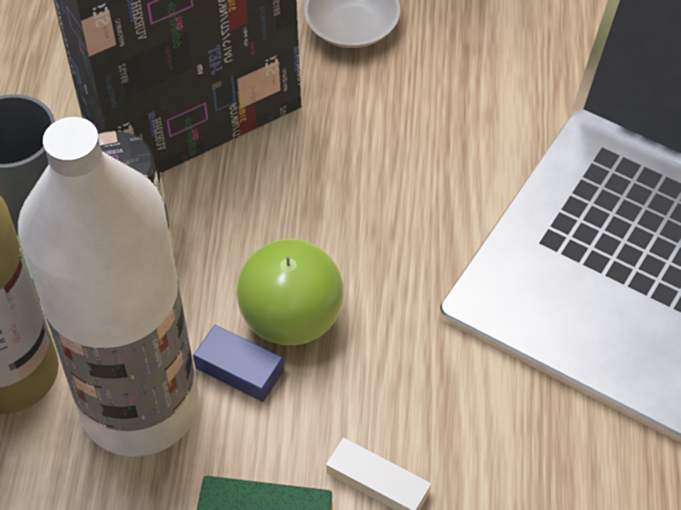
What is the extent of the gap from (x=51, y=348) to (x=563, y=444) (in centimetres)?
37.7

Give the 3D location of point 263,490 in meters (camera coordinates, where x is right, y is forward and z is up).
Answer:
(-0.052, 0.980, -0.160)

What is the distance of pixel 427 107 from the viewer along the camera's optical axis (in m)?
1.211

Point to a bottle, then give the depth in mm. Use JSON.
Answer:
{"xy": [110, 293], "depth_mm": 854}

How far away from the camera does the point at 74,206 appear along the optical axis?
2.679 ft

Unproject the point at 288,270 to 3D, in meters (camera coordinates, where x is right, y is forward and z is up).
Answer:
(-0.037, 1.033, -0.011)

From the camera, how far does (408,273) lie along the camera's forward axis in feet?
3.670

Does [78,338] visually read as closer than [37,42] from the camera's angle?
Yes

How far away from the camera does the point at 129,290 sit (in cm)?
86.0

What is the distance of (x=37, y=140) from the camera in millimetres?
1148

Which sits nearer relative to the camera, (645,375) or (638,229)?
(645,375)

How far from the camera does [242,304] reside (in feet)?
3.442

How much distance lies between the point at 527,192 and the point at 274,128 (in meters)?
0.218

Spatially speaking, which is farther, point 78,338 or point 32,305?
point 32,305

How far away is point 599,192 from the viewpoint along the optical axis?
1.146 meters

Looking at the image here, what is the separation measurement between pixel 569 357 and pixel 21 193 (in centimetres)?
43.2

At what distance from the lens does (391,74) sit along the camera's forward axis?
48.51 inches

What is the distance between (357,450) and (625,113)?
36.6cm
